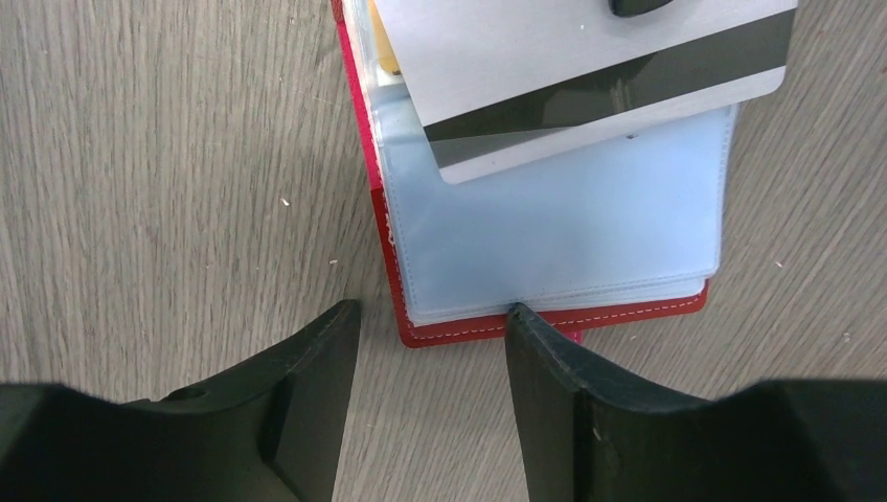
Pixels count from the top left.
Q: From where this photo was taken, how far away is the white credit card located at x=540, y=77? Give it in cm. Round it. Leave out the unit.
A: 11
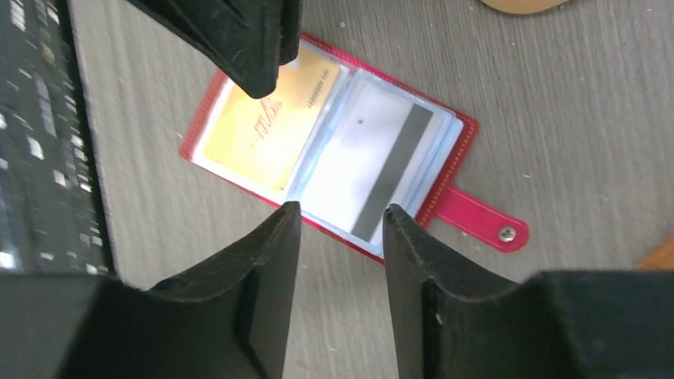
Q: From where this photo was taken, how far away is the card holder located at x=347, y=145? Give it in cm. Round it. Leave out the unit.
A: 23
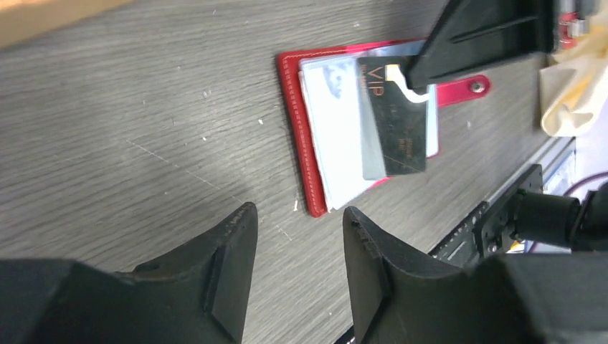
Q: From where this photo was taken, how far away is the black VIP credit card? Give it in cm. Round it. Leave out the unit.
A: 22
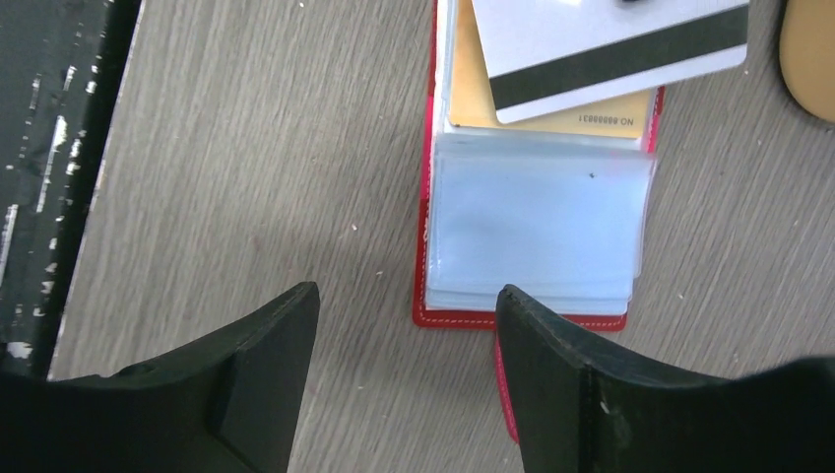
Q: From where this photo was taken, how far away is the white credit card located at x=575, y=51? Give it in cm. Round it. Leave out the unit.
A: 15
